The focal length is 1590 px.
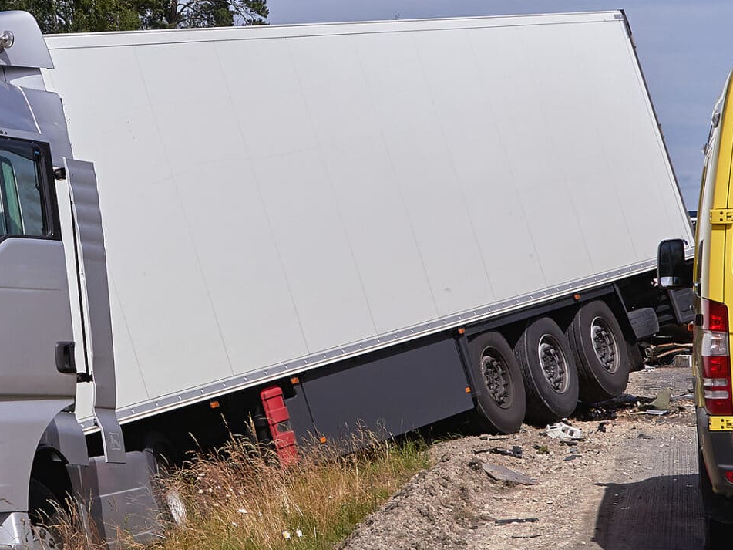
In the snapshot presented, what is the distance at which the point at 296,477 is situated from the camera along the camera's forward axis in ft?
37.1

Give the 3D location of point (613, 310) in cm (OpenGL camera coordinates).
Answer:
(263, -39, -1764)

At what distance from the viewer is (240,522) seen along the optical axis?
9663 millimetres

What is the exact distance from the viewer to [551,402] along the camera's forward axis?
15.8m

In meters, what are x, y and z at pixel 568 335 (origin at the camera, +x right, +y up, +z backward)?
(2.03, -0.62, -16.56)

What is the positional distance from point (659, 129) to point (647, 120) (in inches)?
14.5

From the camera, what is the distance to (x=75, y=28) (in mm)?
48486

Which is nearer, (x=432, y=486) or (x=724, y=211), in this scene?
(x=724, y=211)

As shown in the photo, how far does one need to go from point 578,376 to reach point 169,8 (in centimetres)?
3455

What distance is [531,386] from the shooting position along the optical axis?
15.7 meters

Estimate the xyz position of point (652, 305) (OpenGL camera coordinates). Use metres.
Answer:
(3.19, -0.35, -18.50)

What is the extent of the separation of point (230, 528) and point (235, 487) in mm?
1257

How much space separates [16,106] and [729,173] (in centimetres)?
418

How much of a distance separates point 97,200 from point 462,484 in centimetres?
353

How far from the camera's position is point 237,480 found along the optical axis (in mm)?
10948

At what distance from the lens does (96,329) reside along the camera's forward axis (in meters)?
9.95

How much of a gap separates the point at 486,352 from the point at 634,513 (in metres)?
4.33

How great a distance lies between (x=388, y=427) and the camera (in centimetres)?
1341

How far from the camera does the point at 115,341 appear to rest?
10.2 metres
